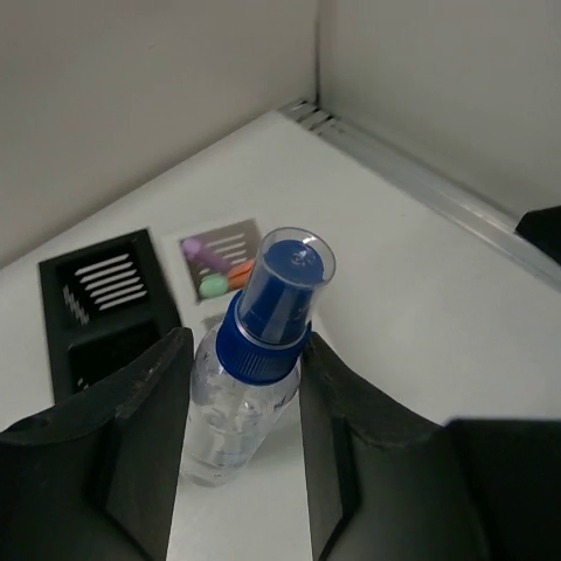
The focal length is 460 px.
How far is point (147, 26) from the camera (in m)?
0.518
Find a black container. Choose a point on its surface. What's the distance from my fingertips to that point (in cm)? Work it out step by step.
Where the fingertips would meet: at (243, 339), depth ≈ 14.9 cm
Black container: at (108, 303), depth ≈ 48.2 cm
Ahead = object depth − fingertip depth = 48.2 − 14.9 = 33.3 cm
Right of the fingertips ≈ -15.6 cm
Down from the fingertips ≈ 0.0 cm
Straight-line distance = √(ahead² + right² + down²) = √(33.3² + (-15.6)² + 0.0²) = 36.8 cm
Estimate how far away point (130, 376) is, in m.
0.101
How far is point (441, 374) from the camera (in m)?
0.467
